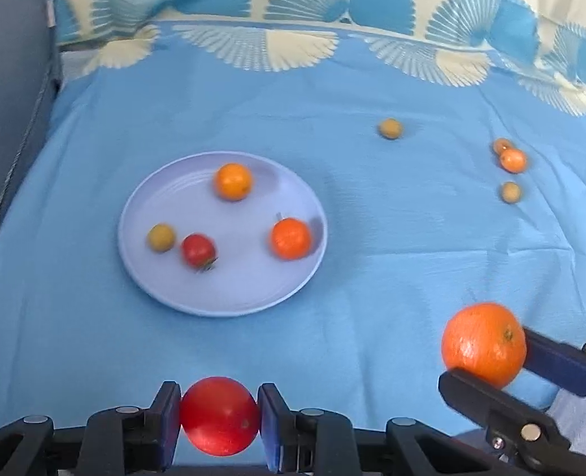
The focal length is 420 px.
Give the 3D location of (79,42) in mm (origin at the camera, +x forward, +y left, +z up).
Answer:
(567, 326, 332)

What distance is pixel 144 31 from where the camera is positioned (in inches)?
23.58

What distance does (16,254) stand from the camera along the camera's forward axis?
1.116 ft

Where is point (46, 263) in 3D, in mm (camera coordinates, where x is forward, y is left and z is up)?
(353, 234, -20)

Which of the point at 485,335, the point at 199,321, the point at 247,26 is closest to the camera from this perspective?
the point at 485,335

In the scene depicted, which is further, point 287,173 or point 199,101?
point 199,101

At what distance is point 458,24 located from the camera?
2.256 feet

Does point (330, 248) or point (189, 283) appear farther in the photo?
point (330, 248)

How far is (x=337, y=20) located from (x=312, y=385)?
609 mm

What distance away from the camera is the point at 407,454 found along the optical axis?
0.08 m

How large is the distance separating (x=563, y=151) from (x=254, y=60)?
1.693 feet

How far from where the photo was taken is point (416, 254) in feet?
1.40

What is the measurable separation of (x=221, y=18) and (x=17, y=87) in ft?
1.14

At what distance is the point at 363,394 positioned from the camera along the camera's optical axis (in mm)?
335

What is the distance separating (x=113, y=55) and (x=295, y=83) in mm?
286

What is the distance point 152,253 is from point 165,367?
0.11 m

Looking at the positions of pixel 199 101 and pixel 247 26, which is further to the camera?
pixel 247 26

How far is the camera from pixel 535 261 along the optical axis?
442 millimetres

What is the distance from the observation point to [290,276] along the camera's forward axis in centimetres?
38.4

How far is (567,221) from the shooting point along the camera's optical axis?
490 mm

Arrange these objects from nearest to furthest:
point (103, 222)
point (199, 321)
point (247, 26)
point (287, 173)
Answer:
point (199, 321) → point (103, 222) → point (287, 173) → point (247, 26)

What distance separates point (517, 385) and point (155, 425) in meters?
0.38

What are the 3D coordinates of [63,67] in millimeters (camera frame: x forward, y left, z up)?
(560, 349, 287)
